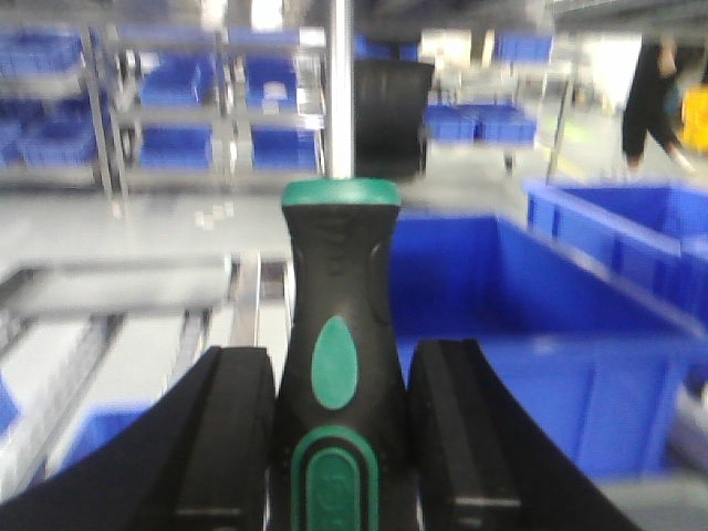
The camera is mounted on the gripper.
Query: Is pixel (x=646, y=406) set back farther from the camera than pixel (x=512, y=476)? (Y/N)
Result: Y
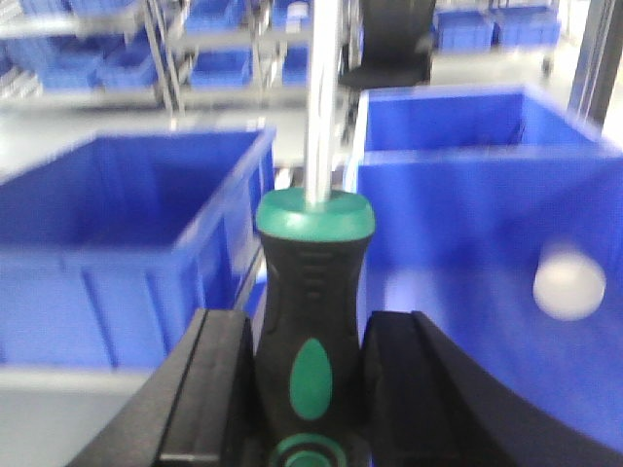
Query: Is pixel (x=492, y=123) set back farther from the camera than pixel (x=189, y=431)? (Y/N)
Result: Y
